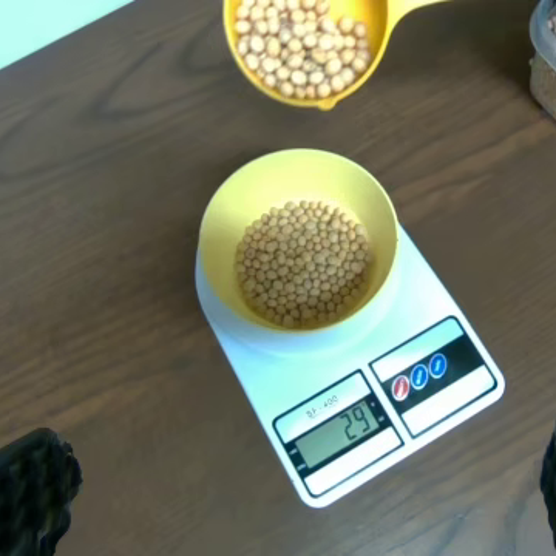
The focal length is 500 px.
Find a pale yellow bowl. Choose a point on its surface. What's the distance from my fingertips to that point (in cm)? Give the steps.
Where the fingertips would meet: pixel (305, 456), depth ~ 9.5 cm
Pale yellow bowl: pixel (300, 175), depth ~ 33.4 cm
Ahead = object depth - fingertip depth = 33.4 - 9.5 = 23.9 cm
Right of the fingertips ~ -0.6 cm
Down from the fingertips ~ -10.3 cm
Distance = sqrt(ahead**2 + right**2 + down**2) = sqrt(23.9**2 + (-0.6)**2 + (-10.3)**2) = 26.0 cm
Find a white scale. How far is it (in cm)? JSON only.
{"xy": [359, 399], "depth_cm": 32.6}
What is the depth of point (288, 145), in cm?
42.2
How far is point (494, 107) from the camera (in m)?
0.42
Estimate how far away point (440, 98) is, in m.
0.43
